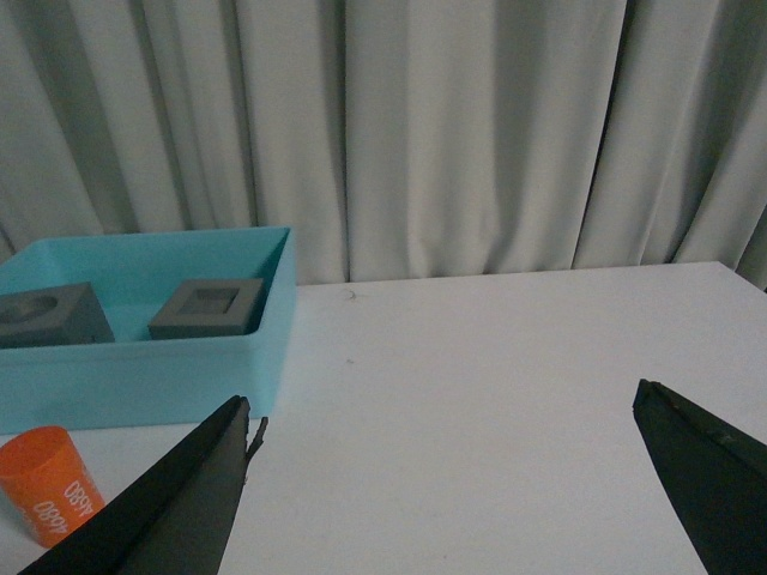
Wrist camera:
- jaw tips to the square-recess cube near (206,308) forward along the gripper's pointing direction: 33.2 centimeters
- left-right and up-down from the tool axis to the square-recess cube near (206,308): 18.8 centimeters left and 18.4 centimeters down
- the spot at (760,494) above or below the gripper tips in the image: below
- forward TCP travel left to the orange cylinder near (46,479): 13.7 centimeters
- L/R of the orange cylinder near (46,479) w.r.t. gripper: left
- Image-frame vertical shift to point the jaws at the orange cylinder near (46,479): down
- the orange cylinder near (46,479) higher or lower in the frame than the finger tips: lower
